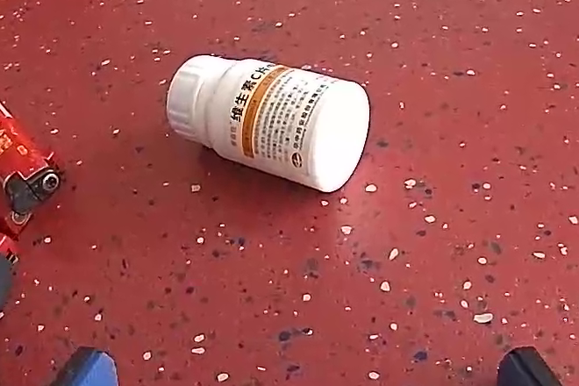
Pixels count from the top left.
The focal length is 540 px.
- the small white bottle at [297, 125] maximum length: 6.3 cm
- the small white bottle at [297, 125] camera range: 14.4 cm
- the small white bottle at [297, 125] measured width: 3.0 cm
